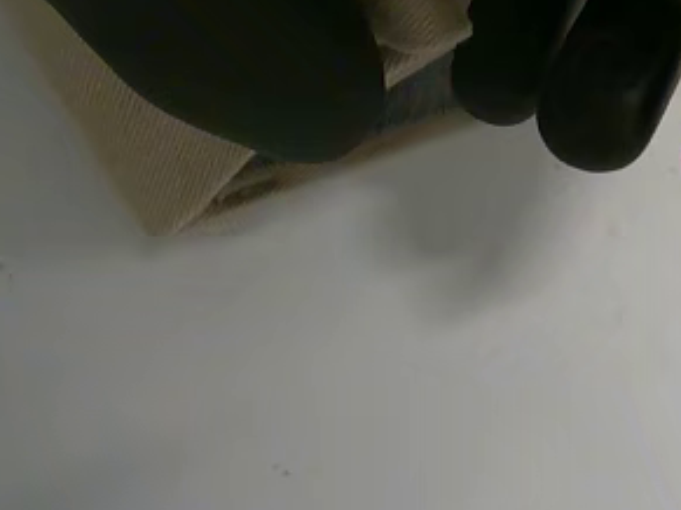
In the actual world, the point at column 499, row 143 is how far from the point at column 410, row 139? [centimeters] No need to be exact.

2 cm

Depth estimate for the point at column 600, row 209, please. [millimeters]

183 mm

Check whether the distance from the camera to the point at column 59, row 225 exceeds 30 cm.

No

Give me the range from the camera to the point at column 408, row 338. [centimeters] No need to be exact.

16 cm

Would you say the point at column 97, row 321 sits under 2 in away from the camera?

No

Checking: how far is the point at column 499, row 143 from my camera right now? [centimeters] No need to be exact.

17 cm

